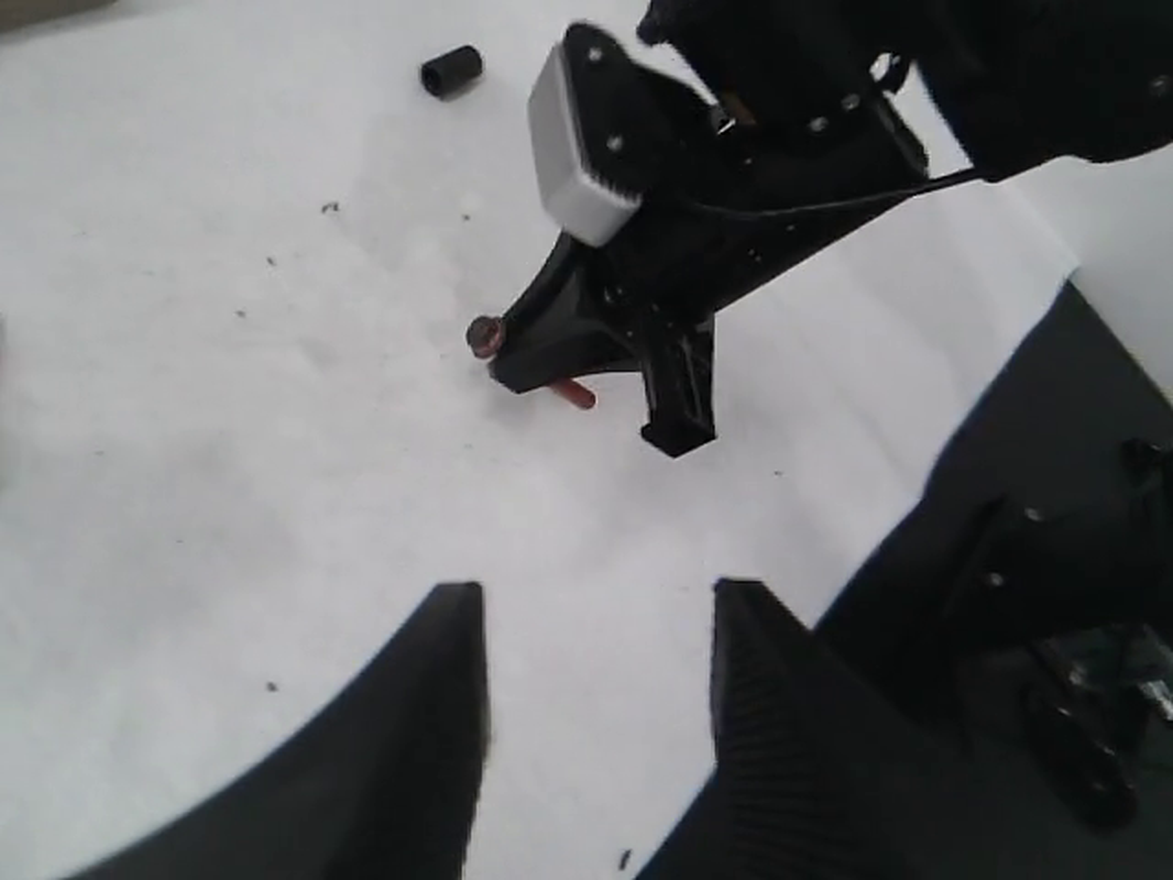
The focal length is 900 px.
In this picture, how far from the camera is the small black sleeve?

Somewhere near 48.5 cm.

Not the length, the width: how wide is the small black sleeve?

About 2.5 cm, judging by the image.

